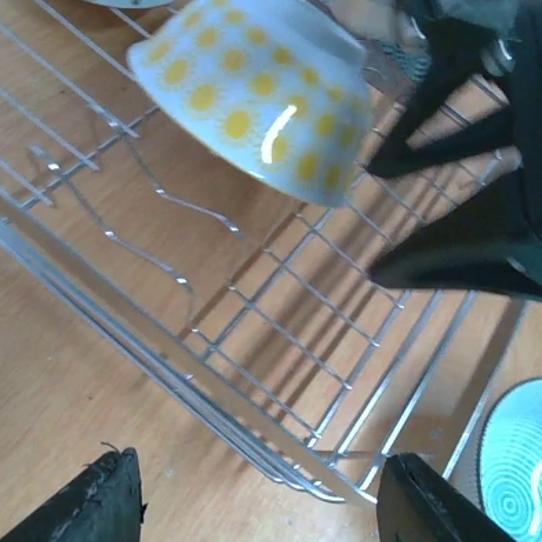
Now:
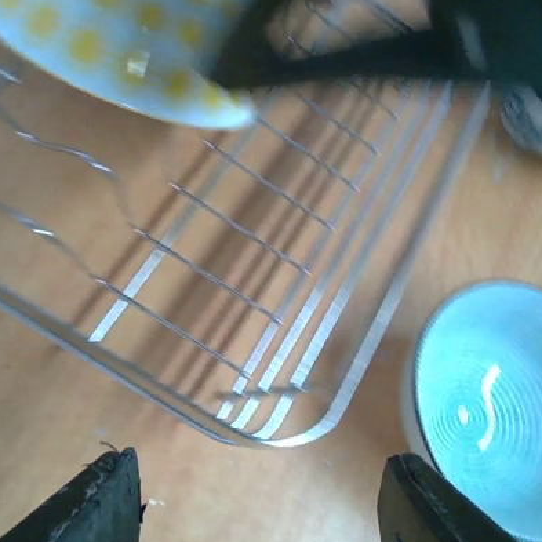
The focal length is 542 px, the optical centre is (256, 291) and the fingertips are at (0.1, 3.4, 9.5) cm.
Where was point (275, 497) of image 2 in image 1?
out of view
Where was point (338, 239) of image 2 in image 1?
[408, 318]
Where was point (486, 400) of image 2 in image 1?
[532, 492]
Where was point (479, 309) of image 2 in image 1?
[533, 404]
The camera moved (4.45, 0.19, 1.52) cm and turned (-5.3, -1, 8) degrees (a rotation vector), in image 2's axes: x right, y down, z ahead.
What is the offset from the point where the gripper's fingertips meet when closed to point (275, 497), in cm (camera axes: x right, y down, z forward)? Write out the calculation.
Match in image 1: out of view, so can't triangulate
Depth by eye ~ 24.9 cm
Right of the camera = (x - centre x) * depth / focal length = (275 - 256) * 24.9 / 542 = 0.9 cm
Down from the camera = (y - centre y) * depth / focal length = (497 - 291) * 24.9 / 542 = 9.5 cm
Offset = (right, down, depth) - fingertips = (0.9, 9.5, 24.9) - (0.1, 3.4, 9.5) = (0.8, 6.1, 15.4) cm
If I closed now, would that point be between the fingertips? no
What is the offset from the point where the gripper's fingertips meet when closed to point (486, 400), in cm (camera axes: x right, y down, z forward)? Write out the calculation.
Match in image 1: (532, 492)
Lens distortion: small
Without the rotation = (532, 492) rotated by (5.3, 1, -8) degrees = (558, 399)
Parallax in x = 558 - 486 = 72 px
Pixels from centre = 558 - 256 = 302 px
Depth = (focal length * move right - pixels from centre * move ahead) / parallax = (542 * 4.45 - 302 * 1.52) / 72 = (2411.9 - 459.04) / 72 = 1952.86 / 72 = 27.1 cm
Right of the camera = (x - centre x) * depth / focal length = (486 - 256) * 27.1 / 542 = 11.5 cm
Down from the camera = (y - centre y) * depth / focal length = (400 - 291) * 27.1 / 542 = 5.5 cm
Offset = (right, down, depth) - fingertips = (11.5, 5.5, 27.1) - (0.1, 3.4, 9.5) = (11.4, 2.1, 17.6) cm
If I closed now, would that point be between the fingertips? no
